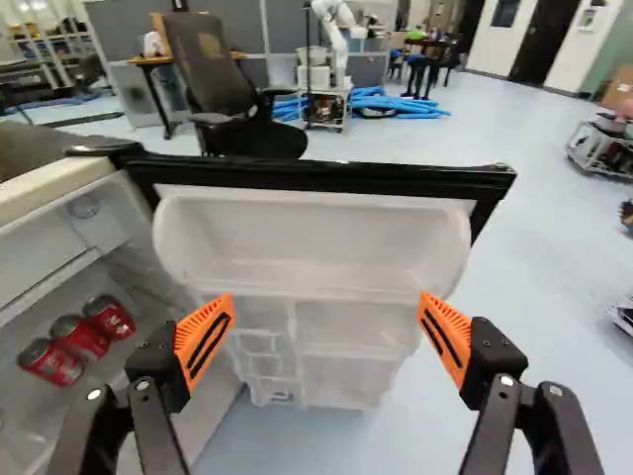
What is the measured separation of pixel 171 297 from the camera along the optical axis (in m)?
0.548

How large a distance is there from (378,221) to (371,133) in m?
2.834

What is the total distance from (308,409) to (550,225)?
1.852 meters

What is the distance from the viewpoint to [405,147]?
245.1 centimetres

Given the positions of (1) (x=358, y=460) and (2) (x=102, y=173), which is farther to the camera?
(1) (x=358, y=460)

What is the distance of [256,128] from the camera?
1.429 m

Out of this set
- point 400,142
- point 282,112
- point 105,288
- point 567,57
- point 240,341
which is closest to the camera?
point 240,341

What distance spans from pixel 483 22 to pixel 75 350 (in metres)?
8.614

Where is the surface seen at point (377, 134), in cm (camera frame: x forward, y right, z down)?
(274.8, 60.0, -132.3)

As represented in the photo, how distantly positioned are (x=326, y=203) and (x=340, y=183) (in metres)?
0.031

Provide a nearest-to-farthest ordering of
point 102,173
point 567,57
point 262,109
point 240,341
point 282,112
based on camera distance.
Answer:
1. point 102,173
2. point 240,341
3. point 262,109
4. point 282,112
5. point 567,57

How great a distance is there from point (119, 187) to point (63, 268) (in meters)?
0.166

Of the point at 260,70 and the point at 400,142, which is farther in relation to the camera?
the point at 260,70

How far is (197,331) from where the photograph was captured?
13.4 centimetres

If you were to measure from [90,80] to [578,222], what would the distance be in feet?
21.924

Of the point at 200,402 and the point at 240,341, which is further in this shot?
the point at 200,402

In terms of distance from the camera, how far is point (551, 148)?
249.6 centimetres

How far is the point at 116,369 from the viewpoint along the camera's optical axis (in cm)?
48.2

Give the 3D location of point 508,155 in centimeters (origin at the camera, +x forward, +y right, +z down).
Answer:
(234.1, 183.7, -92.1)

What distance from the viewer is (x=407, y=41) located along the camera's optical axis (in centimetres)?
467.8

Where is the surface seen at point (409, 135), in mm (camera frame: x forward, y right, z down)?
(2730, 975, -1304)

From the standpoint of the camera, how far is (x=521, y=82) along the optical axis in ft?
17.178

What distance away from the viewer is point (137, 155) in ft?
0.950
